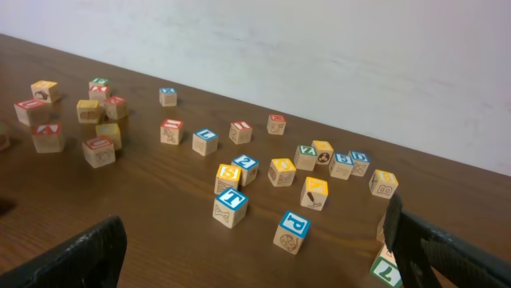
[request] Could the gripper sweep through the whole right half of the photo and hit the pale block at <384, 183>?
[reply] yes
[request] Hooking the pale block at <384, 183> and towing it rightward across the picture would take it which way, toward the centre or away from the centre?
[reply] away from the centre
